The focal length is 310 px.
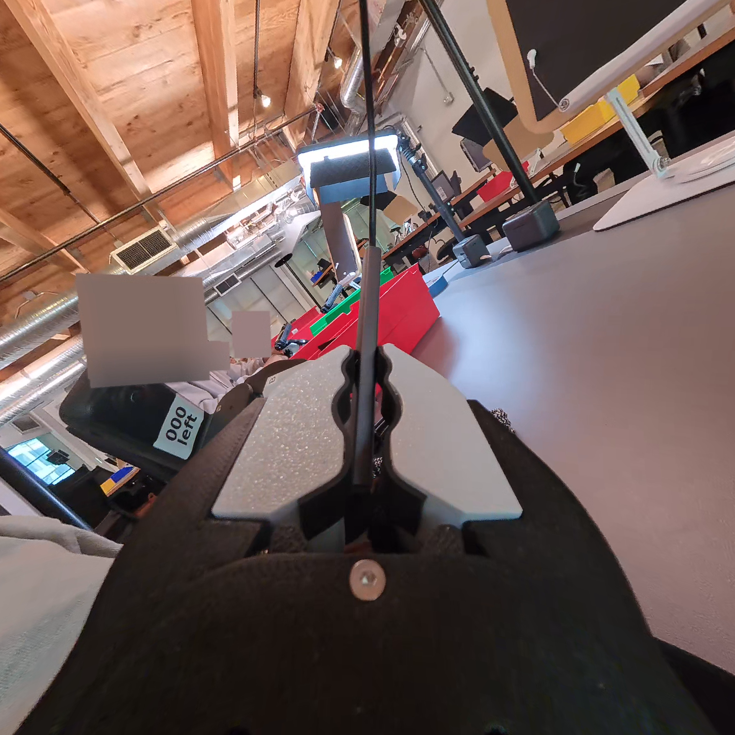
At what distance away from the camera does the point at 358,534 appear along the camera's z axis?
0.630 feet

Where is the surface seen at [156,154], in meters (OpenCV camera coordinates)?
(-2.578, -2.606, 3.765)

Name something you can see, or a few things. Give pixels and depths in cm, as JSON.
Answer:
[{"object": "light panel", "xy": [350, 167], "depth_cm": 82.2}, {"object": "hub", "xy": [368, 302], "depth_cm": 14.6}]

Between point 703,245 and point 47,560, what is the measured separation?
56.0cm

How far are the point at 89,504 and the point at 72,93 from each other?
10.135 ft

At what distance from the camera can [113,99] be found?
284.8 cm

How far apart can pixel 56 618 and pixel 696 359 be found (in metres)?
0.400

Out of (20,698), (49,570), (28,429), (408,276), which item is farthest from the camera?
(28,429)

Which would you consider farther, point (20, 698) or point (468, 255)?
point (468, 255)

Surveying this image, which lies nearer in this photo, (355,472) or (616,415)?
(355,472)

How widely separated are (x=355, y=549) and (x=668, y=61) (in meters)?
3.028

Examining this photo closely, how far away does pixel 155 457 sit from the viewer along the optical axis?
0.197 meters

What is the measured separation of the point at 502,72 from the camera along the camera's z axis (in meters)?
3.964

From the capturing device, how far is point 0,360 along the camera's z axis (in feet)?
12.095

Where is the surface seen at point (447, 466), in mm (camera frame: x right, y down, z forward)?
(19, 24, 74)

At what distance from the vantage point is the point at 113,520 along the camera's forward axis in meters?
2.416

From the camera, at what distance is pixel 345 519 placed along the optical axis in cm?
17.7

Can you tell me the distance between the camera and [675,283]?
24.1cm
